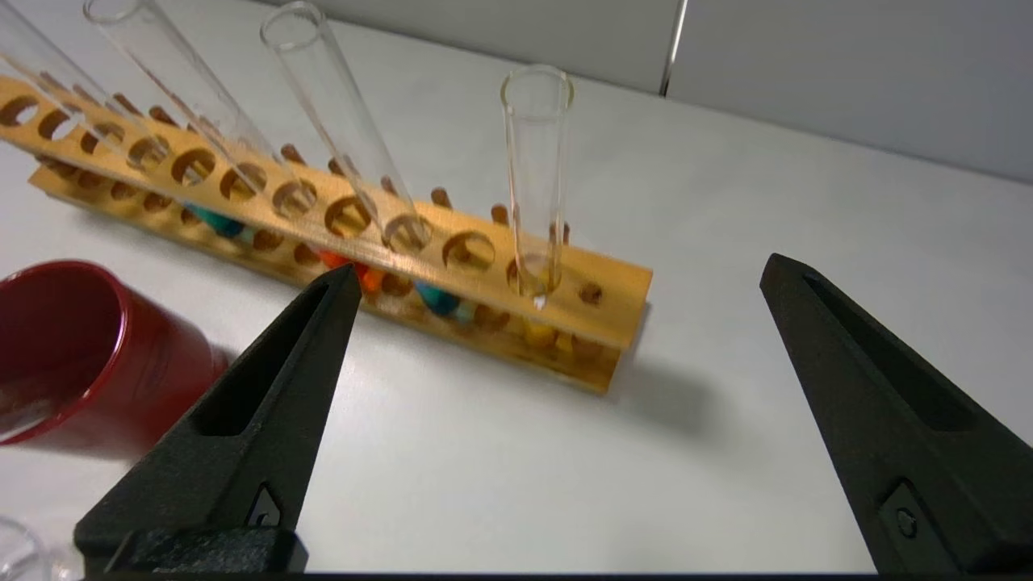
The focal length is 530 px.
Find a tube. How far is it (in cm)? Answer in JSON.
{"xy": [299, 39], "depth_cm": 14.2}
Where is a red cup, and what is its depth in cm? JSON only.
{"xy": [109, 364], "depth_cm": 21.3}
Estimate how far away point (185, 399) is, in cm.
25.8
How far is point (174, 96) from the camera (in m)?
0.174
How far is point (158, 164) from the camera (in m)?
0.257
